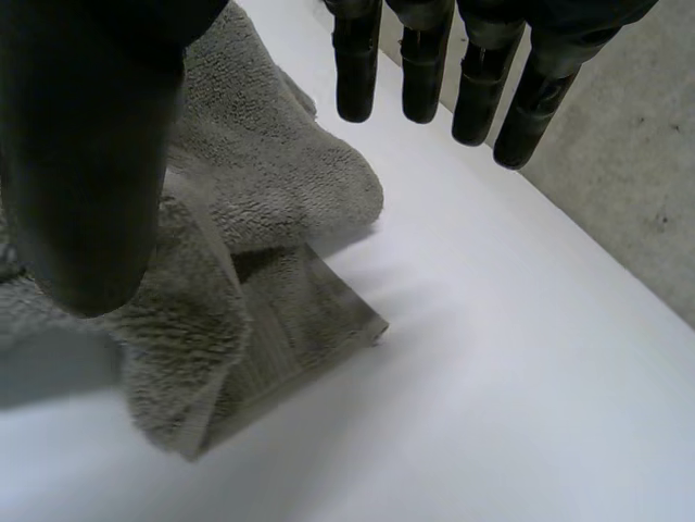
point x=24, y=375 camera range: 8.9 inches
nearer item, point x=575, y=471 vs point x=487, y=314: Point x=575, y=471
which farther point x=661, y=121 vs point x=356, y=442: Point x=661, y=121
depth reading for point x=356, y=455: 10.5 inches
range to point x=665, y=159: 21.7 inches
